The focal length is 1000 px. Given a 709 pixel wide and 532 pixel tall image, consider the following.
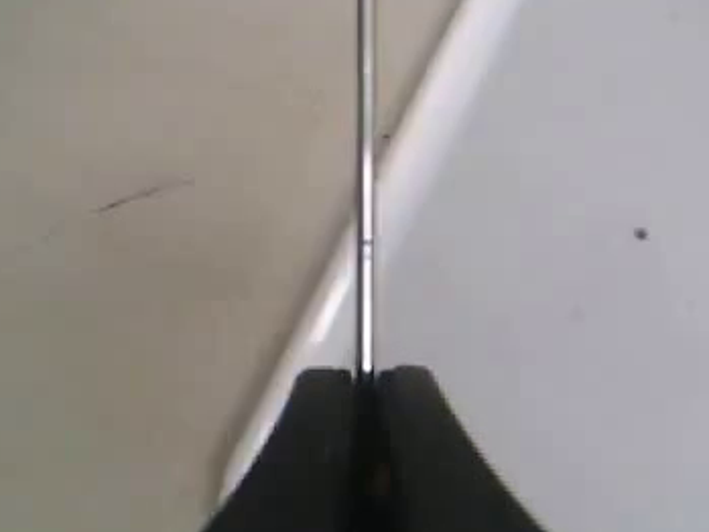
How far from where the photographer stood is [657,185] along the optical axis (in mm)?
292

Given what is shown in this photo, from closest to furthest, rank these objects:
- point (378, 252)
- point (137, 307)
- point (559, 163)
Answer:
point (559, 163), point (378, 252), point (137, 307)

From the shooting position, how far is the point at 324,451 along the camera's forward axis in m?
0.10

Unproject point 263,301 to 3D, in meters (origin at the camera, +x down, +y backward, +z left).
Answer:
(0.013, -0.378, 0.034)

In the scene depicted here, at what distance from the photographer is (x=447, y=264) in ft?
1.07

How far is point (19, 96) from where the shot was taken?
0.56 metres

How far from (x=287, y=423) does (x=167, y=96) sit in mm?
386

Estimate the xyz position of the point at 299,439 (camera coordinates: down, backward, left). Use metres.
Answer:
(0.017, -0.099, 0.005)

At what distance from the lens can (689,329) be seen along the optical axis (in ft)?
0.89

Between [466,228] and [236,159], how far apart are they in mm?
129

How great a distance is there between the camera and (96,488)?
397mm

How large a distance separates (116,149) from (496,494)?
41.5 centimetres

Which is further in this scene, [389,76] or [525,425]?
[389,76]

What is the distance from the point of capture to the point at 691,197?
0.28m

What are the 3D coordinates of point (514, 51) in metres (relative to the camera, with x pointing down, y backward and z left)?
(-0.075, -0.344, -0.056)

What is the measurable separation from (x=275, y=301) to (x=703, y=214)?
0.16 m

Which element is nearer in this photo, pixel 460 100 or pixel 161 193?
pixel 460 100

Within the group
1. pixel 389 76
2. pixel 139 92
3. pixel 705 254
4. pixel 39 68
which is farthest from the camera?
pixel 39 68

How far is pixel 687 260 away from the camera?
27.8 cm

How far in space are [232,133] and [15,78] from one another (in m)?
0.21

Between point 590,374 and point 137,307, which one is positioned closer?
point 590,374

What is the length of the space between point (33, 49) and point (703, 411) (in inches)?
17.36

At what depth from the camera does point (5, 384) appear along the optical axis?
1.508ft
